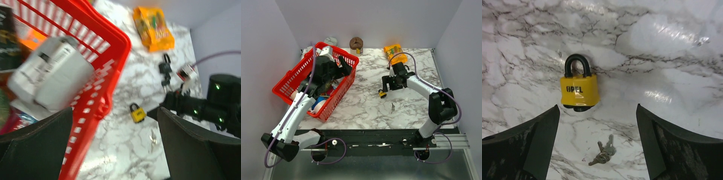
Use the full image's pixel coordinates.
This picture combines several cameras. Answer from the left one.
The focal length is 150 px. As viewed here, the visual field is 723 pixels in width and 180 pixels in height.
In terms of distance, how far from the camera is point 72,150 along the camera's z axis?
0.205m

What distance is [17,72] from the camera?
244 millimetres

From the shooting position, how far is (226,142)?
0.061m

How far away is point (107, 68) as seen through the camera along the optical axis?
28.4 cm

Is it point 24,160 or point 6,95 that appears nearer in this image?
point 24,160

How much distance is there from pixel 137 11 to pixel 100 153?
0.555 m

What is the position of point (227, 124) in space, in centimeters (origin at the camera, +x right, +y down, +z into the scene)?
(24.2, 7.5, 33.3)

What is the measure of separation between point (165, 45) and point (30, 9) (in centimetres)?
51.2

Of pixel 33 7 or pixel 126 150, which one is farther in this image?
pixel 126 150

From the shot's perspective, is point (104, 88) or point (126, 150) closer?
point (104, 88)

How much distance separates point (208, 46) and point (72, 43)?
2.576ft

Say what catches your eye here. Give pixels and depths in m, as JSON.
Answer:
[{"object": "keys", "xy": [152, 138], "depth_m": 0.550}, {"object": "padlock", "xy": [137, 113], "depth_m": 0.509}, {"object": "white bottle", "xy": [52, 75], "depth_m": 0.249}]

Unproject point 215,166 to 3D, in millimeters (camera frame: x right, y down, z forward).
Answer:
(39, 31, 61)

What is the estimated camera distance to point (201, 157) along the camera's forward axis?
0.068 meters

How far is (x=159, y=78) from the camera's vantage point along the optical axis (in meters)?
0.636

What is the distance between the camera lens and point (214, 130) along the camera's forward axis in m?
0.764

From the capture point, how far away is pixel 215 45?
770 millimetres

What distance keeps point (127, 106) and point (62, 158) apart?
40.8 centimetres
